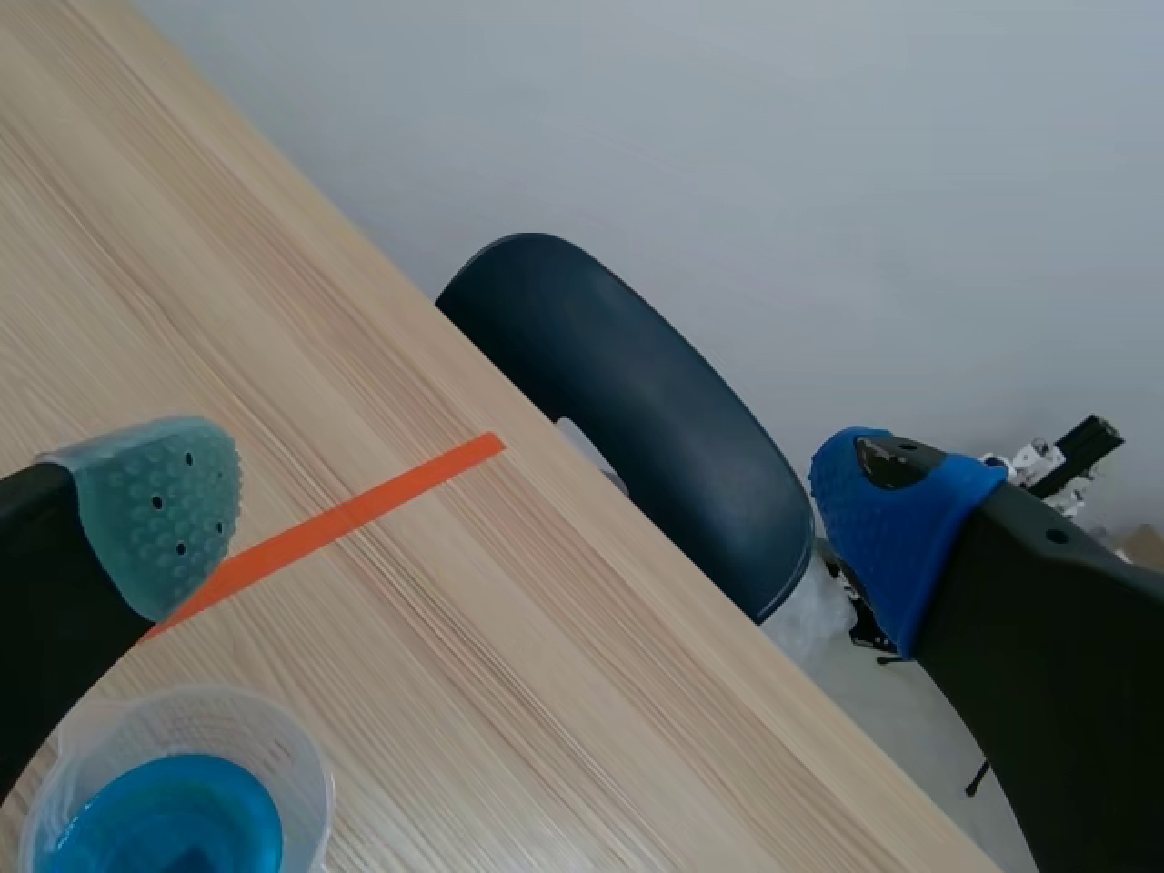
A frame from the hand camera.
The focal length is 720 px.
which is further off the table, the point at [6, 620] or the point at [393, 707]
the point at [6, 620]
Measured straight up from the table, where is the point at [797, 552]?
48 millimeters
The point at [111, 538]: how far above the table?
291 millimeters
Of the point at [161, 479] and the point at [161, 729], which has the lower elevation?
the point at [161, 729]
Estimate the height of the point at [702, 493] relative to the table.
20 millimeters
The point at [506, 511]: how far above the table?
0 millimeters
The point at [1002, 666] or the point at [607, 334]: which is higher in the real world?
the point at [1002, 666]
